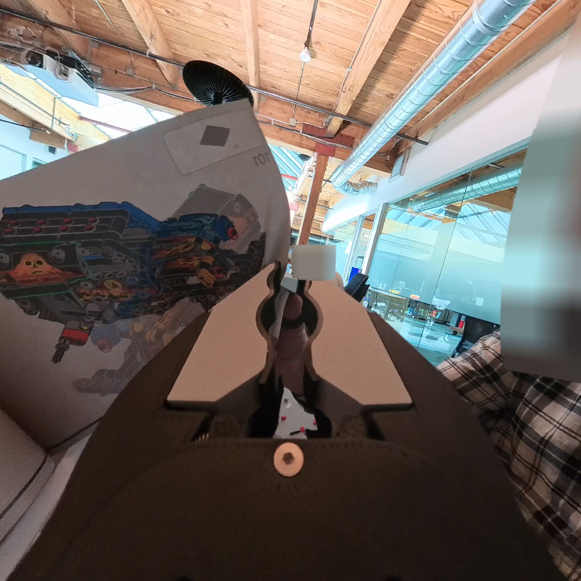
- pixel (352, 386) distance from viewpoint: 68 millimeters
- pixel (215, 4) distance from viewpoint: 2580 millimeters
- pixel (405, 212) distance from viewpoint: 3725 millimeters
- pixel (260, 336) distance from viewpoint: 84 millimeters
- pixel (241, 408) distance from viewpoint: 68 millimeters
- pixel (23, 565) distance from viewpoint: 40 millimeters
